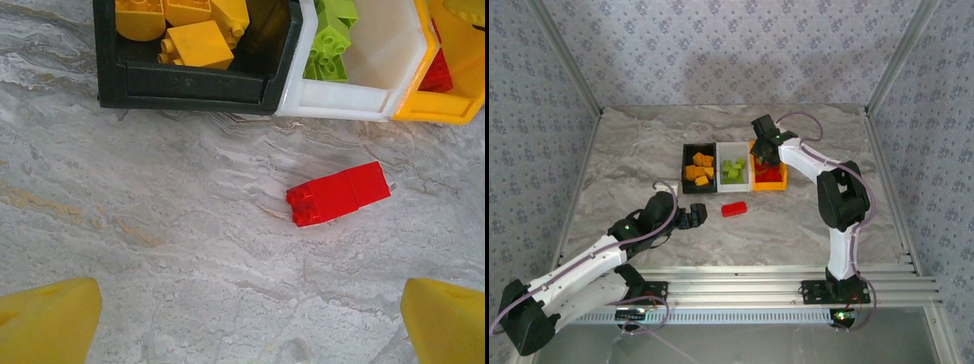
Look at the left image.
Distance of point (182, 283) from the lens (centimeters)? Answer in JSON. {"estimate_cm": 20}
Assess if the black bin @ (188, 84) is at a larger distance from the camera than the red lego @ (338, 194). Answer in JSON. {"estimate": false}
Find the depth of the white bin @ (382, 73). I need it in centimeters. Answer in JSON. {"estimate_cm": 27}
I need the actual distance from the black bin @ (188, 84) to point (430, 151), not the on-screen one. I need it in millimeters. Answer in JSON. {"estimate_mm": 283}
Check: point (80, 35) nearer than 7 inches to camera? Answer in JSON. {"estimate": false}
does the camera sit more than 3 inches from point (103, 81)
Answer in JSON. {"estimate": true}
